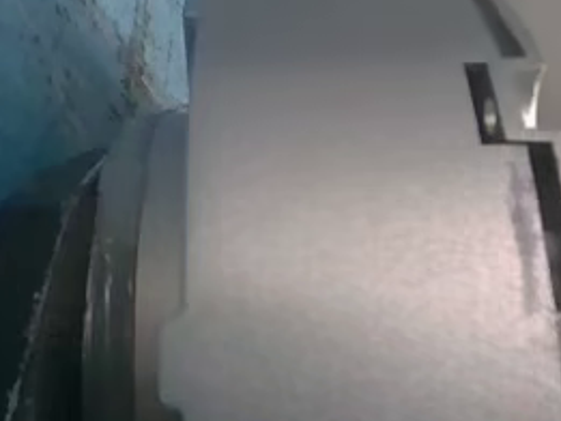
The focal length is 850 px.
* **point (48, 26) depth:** 13.5 centimeters
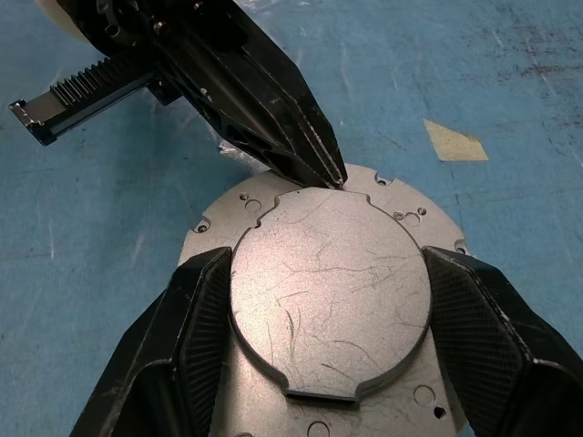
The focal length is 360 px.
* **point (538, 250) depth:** 15.1 centimeters
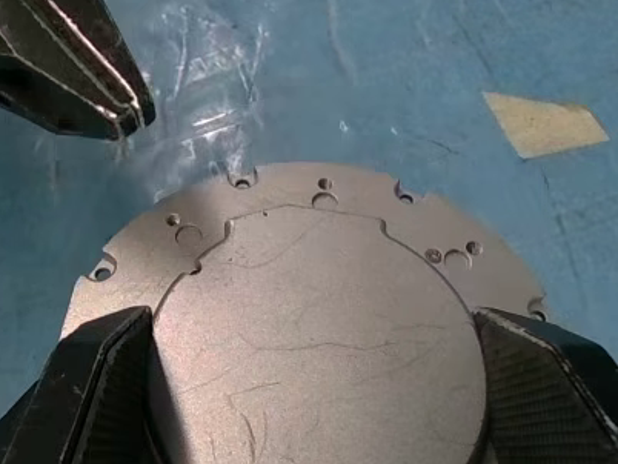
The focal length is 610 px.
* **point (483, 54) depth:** 20.2 centimeters
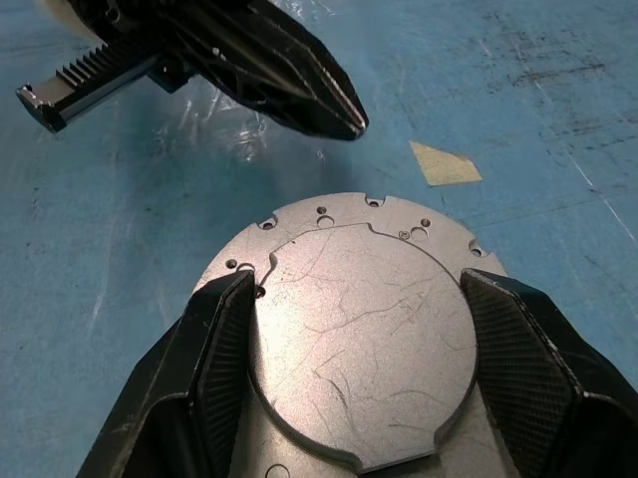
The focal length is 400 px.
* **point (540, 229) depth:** 15.9 centimeters
